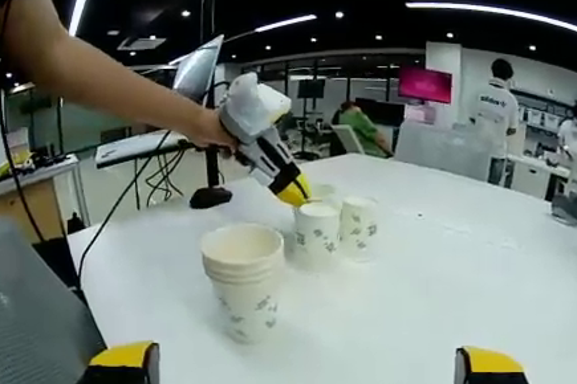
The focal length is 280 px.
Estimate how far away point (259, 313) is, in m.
0.239
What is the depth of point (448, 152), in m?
1.068
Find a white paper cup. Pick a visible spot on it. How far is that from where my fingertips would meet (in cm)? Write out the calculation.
Where the fingertips would meet: at (328, 329), depth ≈ 12.8 cm
White paper cup: at (317, 219), depth ≈ 35.8 cm
Forward = object depth - fingertip depth = 35.8 - 12.8 = 23.0 cm
Right of the fingertips ≈ 0.5 cm
Down from the fingertips ≈ -5.1 cm
Distance = √(forward² + right² + down²) = √(23.0² + 0.5² + (-5.1)²) = 23.6 cm
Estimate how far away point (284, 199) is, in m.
0.399
